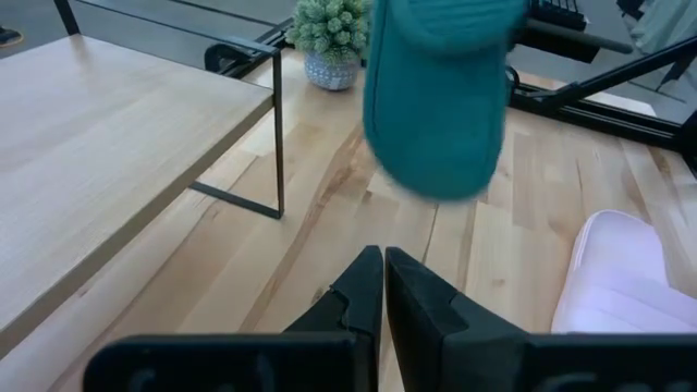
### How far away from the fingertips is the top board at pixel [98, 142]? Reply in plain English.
I'd put it at 19.6 cm.

